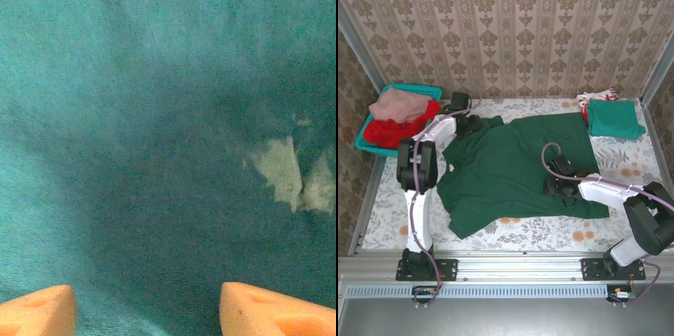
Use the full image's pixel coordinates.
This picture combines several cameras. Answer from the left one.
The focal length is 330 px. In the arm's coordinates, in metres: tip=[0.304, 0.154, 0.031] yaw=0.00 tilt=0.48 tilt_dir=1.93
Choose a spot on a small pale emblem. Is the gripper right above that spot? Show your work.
Small pale emblem: at (291, 176)
Spot straight below the gripper: (151, 291)
Error right in the picture: about 0.041 m
Error up in the picture: about 0.035 m
Picture right, in the arm's axes = (cos(yaw), sin(yaw)) = (cos(0.00), sin(0.00)) = (1.000, 0.000)
Picture up, in the arm's axes = (-sin(yaw), cos(yaw)) = (0.000, 1.000)
Move = error right * picture right + error up * picture up = 0.041 * (1.000, 0.000) + 0.035 * (0.000, 1.000) = (0.041, 0.035) m
Goal = tip + move = (0.304, 0.154) + (0.041, 0.035) = (0.345, 0.189) m
Length of the move = sqrt(0.041^2 + 0.035^2) = 0.054 m
Lined up (within 0.02 m)? 0.054 >= 0.02, so no
